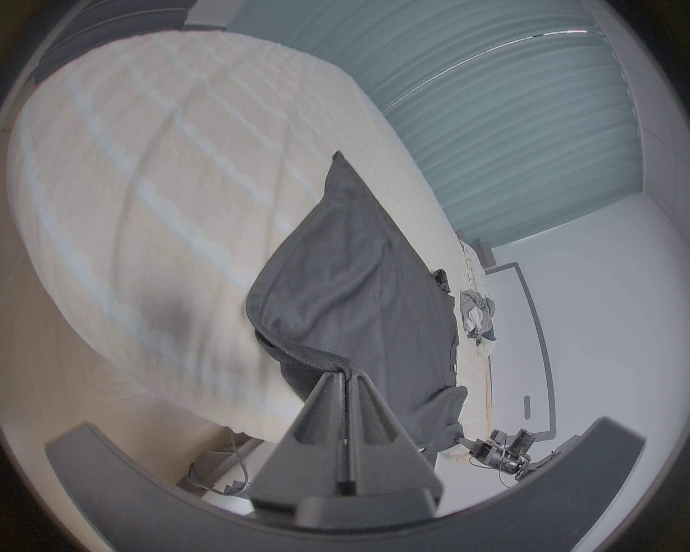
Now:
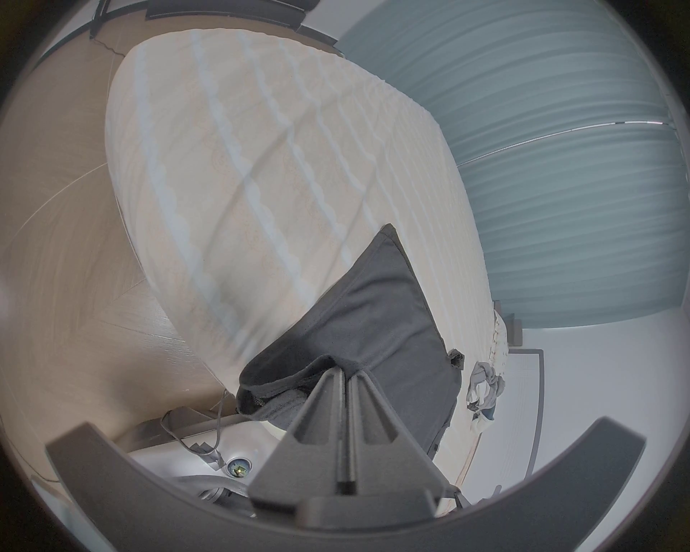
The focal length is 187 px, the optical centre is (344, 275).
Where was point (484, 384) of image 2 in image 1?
[475, 310]
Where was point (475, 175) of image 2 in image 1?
[401, 117]
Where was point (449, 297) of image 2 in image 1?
[413, 237]
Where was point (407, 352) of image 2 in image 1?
[391, 305]
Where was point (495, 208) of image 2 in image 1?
[430, 143]
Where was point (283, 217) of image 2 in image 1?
[189, 204]
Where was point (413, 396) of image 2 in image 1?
[414, 346]
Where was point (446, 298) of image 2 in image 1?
[410, 238]
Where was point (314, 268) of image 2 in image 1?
[246, 249]
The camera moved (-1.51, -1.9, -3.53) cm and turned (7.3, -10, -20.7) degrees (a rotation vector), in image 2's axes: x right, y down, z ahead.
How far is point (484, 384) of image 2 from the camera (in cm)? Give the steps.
In image 1: (475, 310)
Lens distortion: too large to triangulate
Estimated depth ≈ 60.3 cm
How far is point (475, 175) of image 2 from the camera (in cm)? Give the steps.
In image 1: (401, 117)
Lens distortion: too large to triangulate
Estimated depth ≈ 114.9 cm
